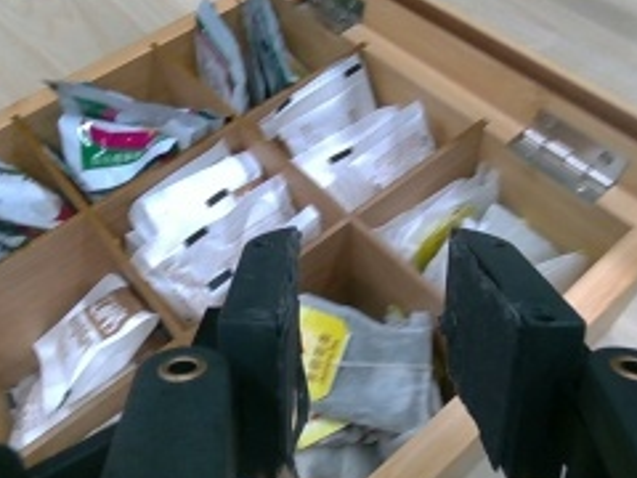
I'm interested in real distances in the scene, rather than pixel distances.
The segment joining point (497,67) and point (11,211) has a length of 194 millimetres.
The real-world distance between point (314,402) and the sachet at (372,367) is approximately 22 millimetres.
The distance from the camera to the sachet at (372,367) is 187 millimetres.
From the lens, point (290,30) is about 291 millimetres away.
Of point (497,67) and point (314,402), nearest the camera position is point (314,402).
